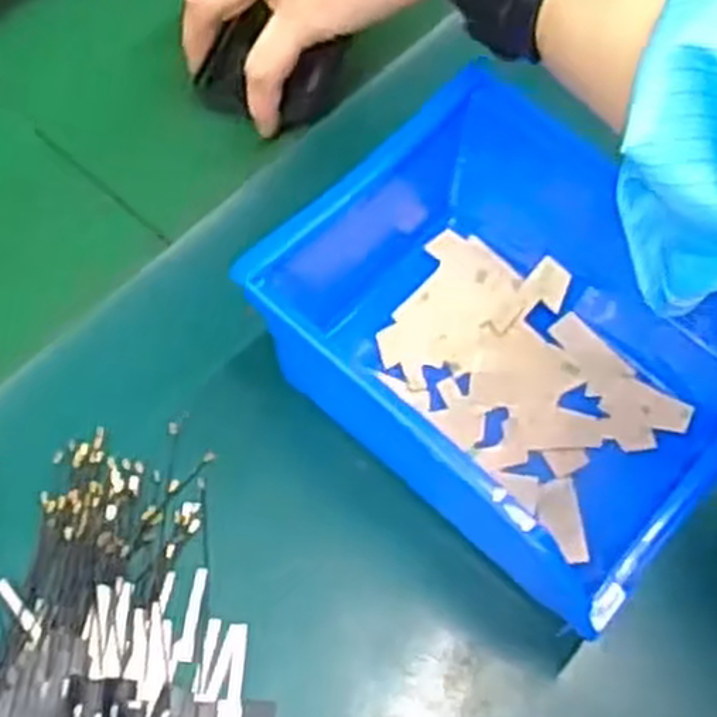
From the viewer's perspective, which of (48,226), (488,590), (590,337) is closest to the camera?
(488,590)

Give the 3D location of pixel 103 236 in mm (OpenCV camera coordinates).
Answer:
(-97, -46, 398)

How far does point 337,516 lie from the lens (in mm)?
334

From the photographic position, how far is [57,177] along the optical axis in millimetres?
405

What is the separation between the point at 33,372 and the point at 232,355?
2.63 inches

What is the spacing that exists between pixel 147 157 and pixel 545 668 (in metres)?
0.241

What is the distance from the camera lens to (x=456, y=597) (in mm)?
329

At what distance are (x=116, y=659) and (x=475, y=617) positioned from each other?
0.110 meters

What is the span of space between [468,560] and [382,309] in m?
0.091

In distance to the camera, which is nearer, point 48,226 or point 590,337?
point 590,337

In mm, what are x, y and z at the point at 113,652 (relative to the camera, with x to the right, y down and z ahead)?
(-72, 86, 308)

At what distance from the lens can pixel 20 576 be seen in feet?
1.050

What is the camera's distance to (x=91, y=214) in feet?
1.317

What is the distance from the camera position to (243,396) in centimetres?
34.8

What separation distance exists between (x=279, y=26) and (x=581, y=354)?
15.6cm

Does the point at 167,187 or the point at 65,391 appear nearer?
the point at 65,391

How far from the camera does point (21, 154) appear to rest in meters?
0.408

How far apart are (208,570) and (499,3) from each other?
0.191 meters

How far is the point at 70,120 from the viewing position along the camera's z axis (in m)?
0.411

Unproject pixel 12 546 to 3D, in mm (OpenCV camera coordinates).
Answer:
(-107, 58, 324)

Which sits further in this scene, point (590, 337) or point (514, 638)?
point (590, 337)

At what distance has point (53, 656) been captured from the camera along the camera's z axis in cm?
30.3

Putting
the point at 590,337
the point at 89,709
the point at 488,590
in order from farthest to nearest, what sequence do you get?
the point at 590,337
the point at 488,590
the point at 89,709
